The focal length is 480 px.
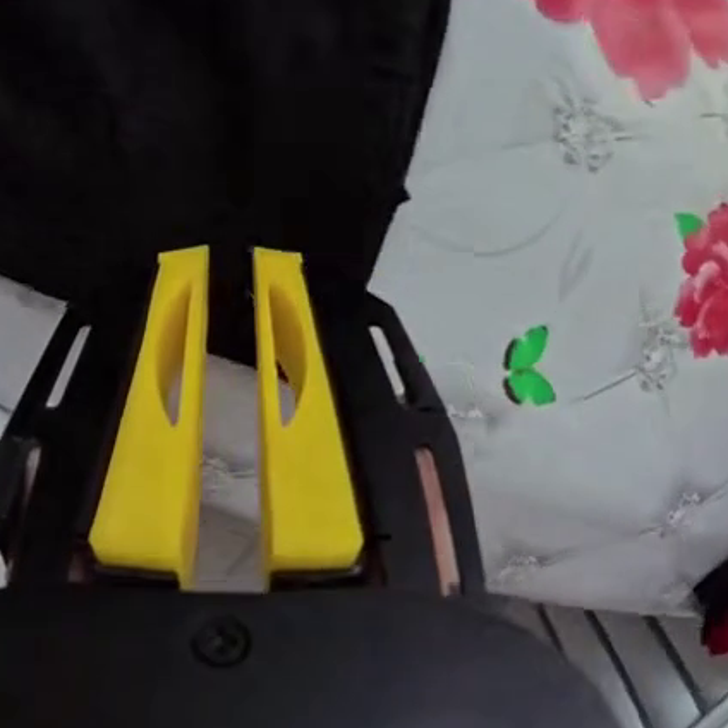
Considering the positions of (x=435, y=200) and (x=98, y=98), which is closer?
(x=98, y=98)

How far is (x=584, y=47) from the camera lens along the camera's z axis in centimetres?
16.8

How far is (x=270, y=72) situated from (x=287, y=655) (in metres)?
0.154

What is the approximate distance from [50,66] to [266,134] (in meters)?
0.082

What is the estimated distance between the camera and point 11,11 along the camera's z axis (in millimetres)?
103

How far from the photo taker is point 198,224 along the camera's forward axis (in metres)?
0.150

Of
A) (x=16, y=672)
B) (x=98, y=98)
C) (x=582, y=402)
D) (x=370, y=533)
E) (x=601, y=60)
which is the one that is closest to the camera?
(x=16, y=672)

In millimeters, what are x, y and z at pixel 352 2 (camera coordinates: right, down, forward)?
(4, -117, 131)

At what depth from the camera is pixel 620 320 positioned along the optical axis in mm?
211

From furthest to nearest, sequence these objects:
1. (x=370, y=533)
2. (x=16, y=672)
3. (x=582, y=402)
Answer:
(x=582, y=402) > (x=370, y=533) > (x=16, y=672)

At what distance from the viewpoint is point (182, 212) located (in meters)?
0.147

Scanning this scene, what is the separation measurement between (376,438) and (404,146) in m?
0.116

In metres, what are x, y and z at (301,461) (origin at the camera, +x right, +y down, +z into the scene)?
(-0.009, 0.015, 0.074)

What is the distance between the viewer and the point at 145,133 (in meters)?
0.133

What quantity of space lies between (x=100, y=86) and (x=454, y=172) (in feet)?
0.434

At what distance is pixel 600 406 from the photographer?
0.223 metres

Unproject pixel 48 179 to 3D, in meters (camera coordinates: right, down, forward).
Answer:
(-0.107, -0.063, 0.131)

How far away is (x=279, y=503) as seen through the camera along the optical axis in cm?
6.9

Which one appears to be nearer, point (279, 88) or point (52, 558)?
point (52, 558)

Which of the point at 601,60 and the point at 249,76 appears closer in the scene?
the point at 249,76

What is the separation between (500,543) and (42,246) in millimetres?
252

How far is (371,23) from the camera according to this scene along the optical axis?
13.4cm

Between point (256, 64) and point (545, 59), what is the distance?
11.7 cm
